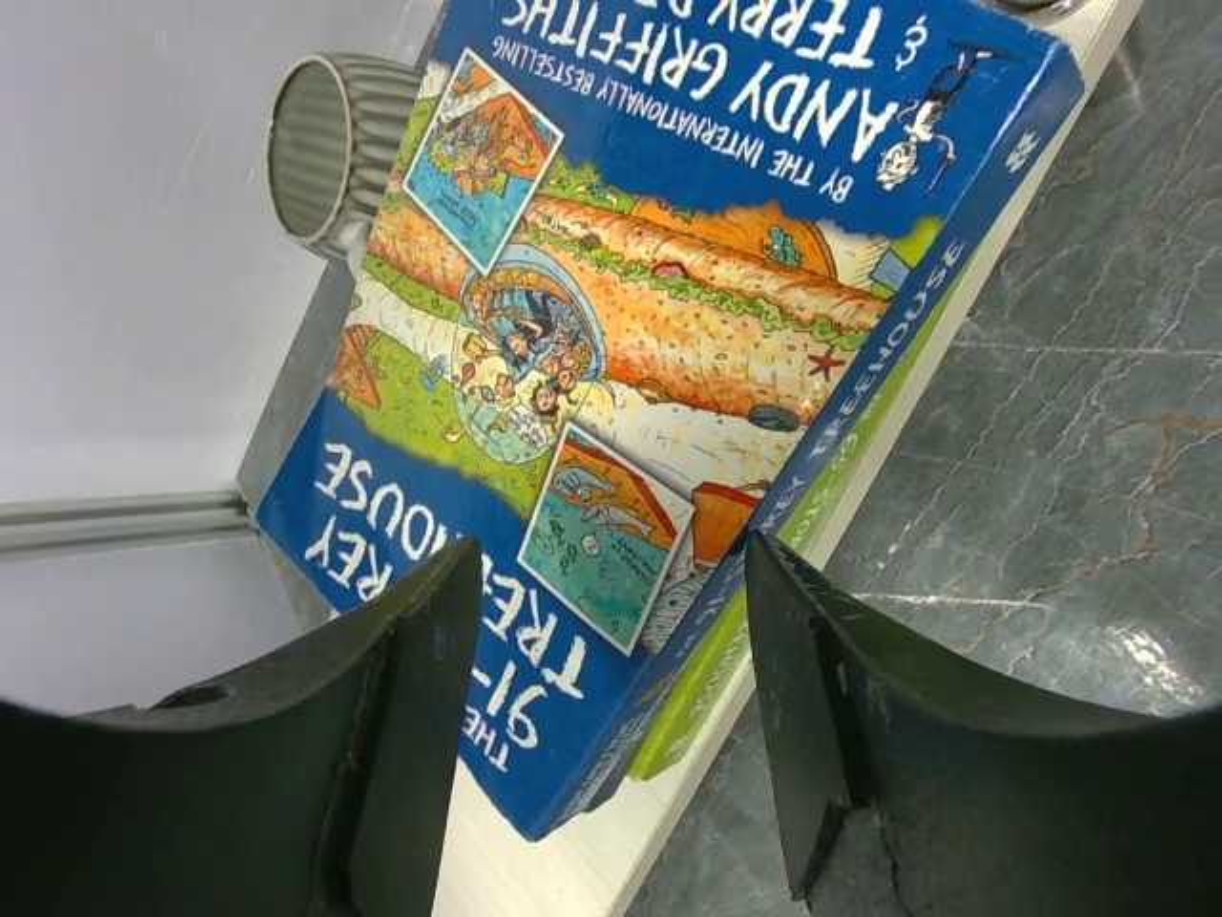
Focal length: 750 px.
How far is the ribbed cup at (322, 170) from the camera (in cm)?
33.9
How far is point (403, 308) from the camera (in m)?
0.206
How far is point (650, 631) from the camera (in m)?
0.160
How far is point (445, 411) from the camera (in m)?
0.195
